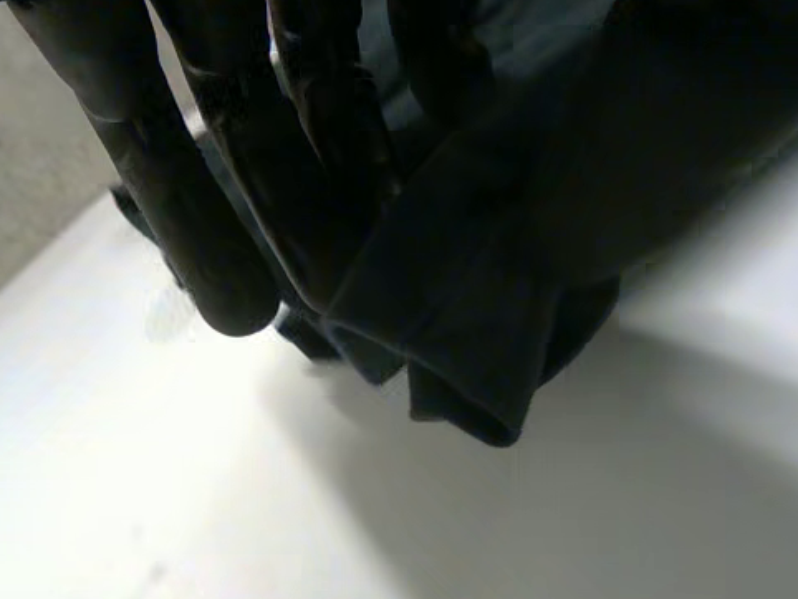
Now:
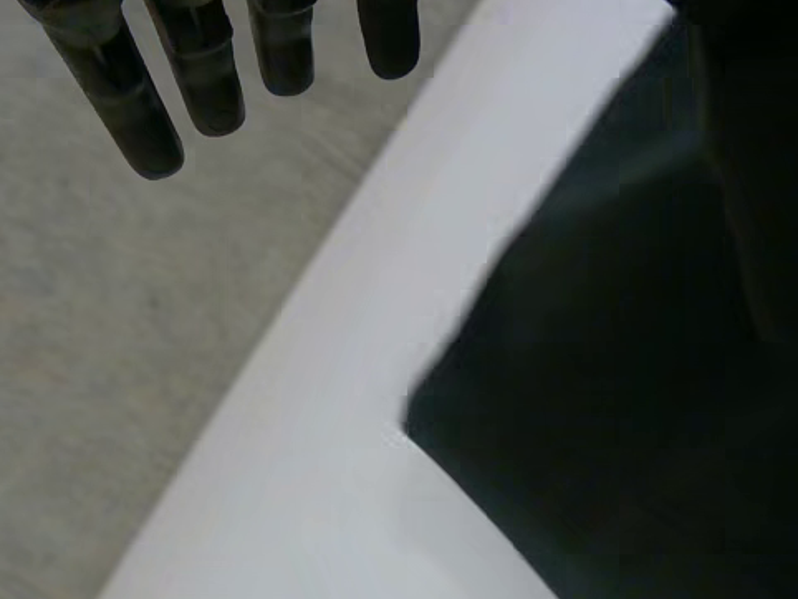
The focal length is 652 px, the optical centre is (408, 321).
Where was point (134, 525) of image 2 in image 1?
out of view
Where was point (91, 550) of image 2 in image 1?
out of view
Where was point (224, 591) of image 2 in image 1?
[6, 365]
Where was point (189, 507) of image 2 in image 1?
out of view
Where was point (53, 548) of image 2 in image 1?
out of view
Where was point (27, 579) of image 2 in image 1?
out of view
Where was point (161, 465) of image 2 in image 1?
out of view
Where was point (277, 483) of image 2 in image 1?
[72, 295]
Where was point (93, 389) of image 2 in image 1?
out of view
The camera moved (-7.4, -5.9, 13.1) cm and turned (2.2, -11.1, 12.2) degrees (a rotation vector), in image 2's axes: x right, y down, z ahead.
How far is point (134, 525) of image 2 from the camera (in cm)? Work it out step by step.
Same point in image 1: out of view, so can't triangulate
Estimated depth ≈ 59.9 cm
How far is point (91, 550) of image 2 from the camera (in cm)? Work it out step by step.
Same point in image 1: out of view, so can't triangulate
Estimated depth ≈ 58.9 cm
